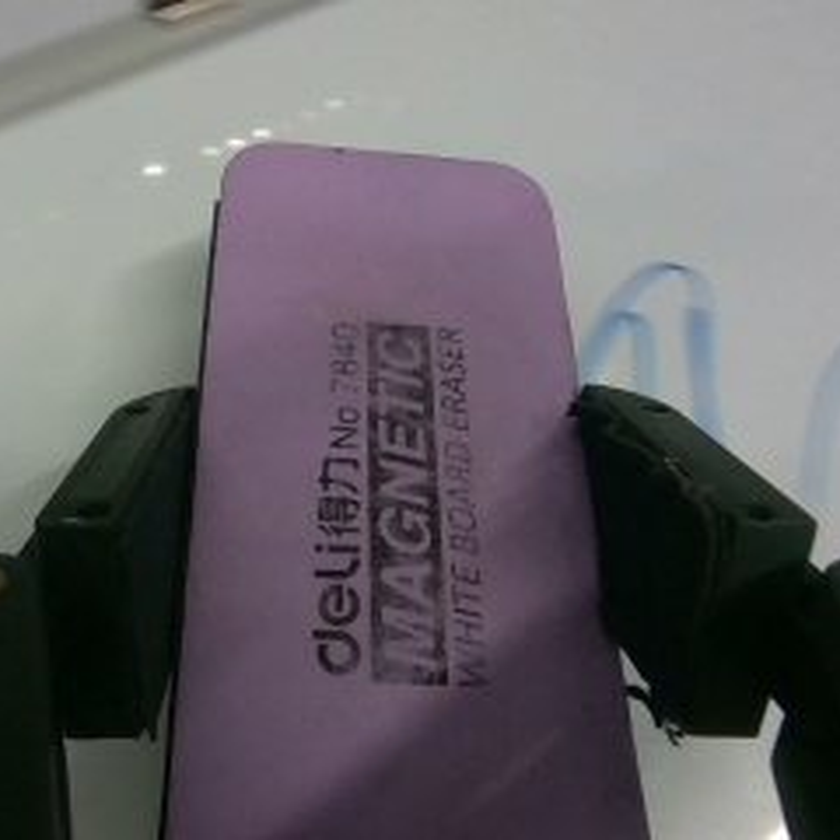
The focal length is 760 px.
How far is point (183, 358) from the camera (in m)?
0.13
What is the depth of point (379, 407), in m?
0.09
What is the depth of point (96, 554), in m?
0.07
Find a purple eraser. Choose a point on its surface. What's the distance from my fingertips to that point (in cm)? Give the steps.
Where the fingertips would meet: pixel (379, 471), depth ≈ 11.4 cm
Purple eraser: pixel (400, 684), depth ≈ 7.7 cm
Ahead = object depth - fingertip depth = 7.7 - 11.4 = -3.7 cm
Right of the fingertips ≈ -0.1 cm
Down from the fingertips ≈ 1.9 cm
Total distance = √(ahead² + right² + down²) = √((-3.7)² + (-0.1)² + 1.9²) = 4.2 cm
